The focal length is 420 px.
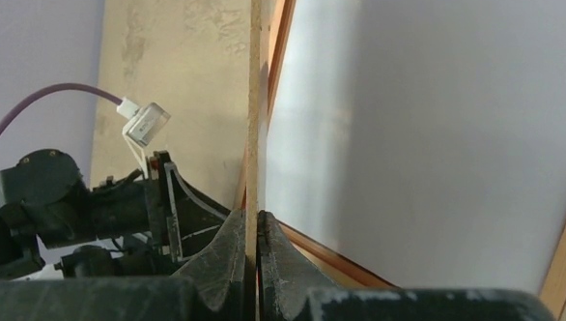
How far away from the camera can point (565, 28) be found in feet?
0.991

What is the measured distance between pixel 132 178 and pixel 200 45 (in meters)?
0.254

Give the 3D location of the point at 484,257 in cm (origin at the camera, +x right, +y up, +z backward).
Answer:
(15.9, -7.7, -34.2)

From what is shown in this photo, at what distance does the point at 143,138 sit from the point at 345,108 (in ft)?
0.680

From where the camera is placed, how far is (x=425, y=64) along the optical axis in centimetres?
37.2

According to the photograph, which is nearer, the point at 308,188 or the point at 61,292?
the point at 61,292

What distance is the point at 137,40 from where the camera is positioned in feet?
2.376

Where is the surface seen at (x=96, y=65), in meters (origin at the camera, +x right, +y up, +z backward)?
(-0.387, 0.197, -0.839)

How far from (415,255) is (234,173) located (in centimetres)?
25.5

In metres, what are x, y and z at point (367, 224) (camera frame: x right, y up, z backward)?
(0.081, -0.062, -0.413)

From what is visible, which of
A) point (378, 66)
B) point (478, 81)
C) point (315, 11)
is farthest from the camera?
point (315, 11)

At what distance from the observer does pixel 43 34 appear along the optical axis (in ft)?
2.491

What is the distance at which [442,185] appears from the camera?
0.363m

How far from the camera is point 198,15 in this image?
23.56 inches

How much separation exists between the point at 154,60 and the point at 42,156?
365mm

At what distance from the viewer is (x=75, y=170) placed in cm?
36.3

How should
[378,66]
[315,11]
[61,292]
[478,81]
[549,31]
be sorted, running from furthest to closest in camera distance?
1. [315,11]
2. [378,66]
3. [478,81]
4. [549,31]
5. [61,292]

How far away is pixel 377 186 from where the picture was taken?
406 mm

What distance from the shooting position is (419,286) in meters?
0.371

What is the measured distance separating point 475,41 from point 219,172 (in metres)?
0.348

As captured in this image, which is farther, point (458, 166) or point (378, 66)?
point (378, 66)

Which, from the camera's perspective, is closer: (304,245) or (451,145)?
(451,145)

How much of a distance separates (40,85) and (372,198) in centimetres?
68.4
